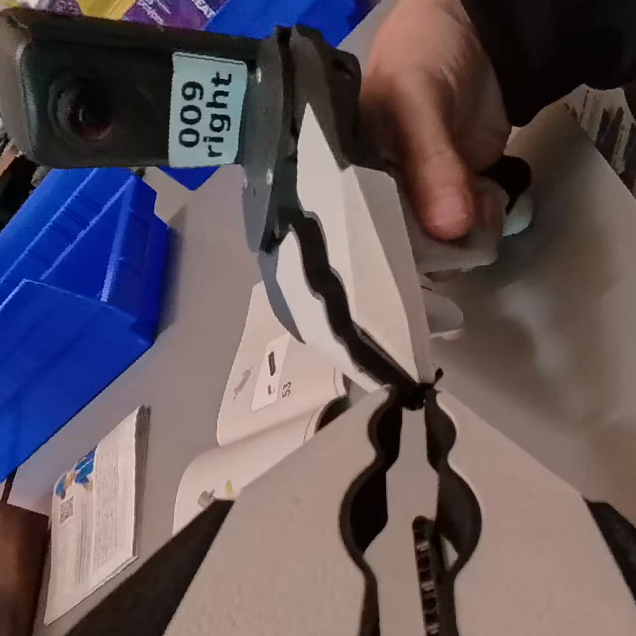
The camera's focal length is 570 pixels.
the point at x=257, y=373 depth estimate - 36.8 centimetres.
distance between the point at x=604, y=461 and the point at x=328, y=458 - 12.2 centimetres.
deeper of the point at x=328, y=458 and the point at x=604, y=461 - The point at x=604, y=461.
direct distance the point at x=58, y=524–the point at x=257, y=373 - 21.6 centimetres.
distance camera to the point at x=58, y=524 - 44.7 centimetres.
